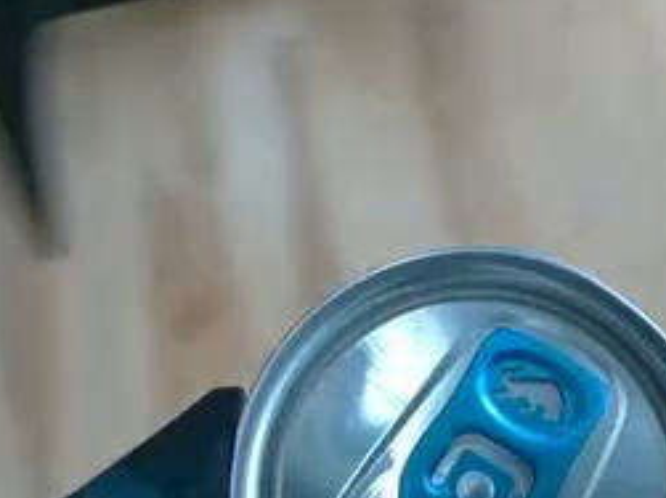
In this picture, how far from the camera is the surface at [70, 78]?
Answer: Looks like 17.7 inches.
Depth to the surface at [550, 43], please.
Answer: Around 16.2 inches.
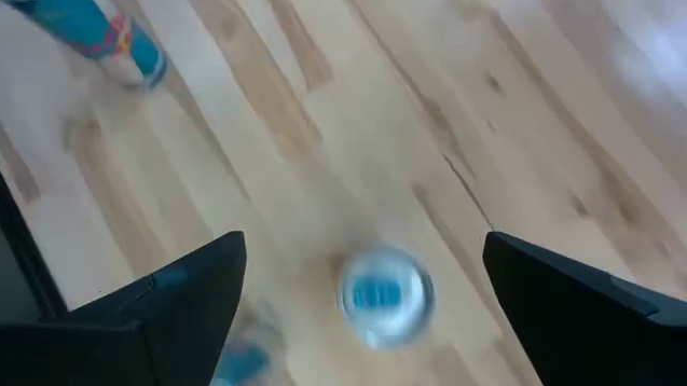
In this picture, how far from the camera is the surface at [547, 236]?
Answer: Looks like 12.9 inches.
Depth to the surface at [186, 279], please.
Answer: Around 2.9 inches.
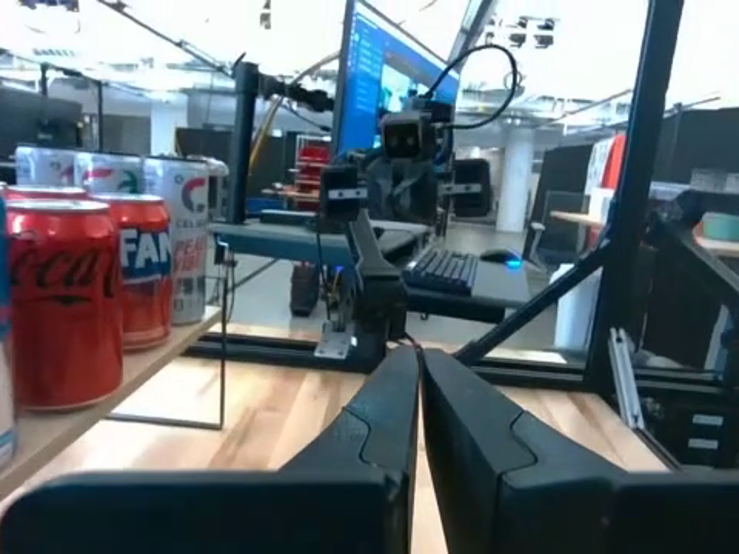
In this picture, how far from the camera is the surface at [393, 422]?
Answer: Looks like 2.8 inches.
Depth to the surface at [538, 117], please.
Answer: Around 170.2 inches.
